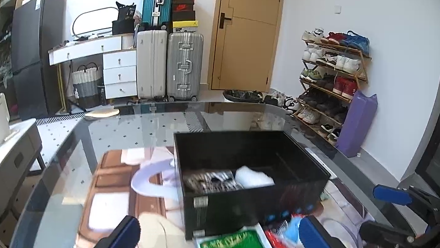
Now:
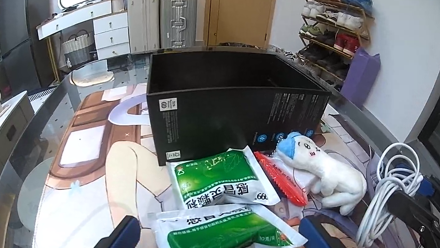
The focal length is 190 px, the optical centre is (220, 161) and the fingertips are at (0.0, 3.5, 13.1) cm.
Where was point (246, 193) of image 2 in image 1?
out of view
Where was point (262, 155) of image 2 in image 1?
[271, 233]
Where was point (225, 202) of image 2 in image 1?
out of view
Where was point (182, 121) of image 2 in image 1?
[210, 211]
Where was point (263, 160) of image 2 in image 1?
[271, 237]
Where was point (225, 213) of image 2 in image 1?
out of view
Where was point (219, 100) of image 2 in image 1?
[241, 198]
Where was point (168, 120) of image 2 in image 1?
[199, 213]
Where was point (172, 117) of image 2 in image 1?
[202, 210]
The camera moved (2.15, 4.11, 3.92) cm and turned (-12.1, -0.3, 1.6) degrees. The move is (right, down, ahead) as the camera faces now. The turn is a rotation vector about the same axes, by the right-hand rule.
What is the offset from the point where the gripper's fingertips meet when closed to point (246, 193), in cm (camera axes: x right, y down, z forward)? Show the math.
Match in image 1: out of view, so can't triangulate
Depth ≈ 14.0 cm
Right of the camera = (x − centre x) × depth / focal length = (246 − 220) × 14.0 / 190 = 1.9 cm
Down from the camera = (y − centre y) × depth / focal length = (193 − 161) × 14.0 / 190 = 2.4 cm
From the fingertips = (right, down, depth) − fingertips = (1.9, 2.4, 14.0) − (0.0, 3.5, 13.1) = (1.9, -1.1, 0.9) cm
Between the fingers? maybe
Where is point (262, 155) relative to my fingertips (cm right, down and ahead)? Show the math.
Match in image 1: (271, 233)
Lens distortion: too large to triangulate
Depth ≈ 16.9 cm
Right of the camera ≈ 3.9 cm
Down from the camera ≈ -0.6 cm
From the fingertips = (right, down, depth) − fingertips = (3.9, -0.6, 16.9) − (0.0, 3.5, 13.1) = (3.9, -4.1, 3.8) cm
Between the fingers? no
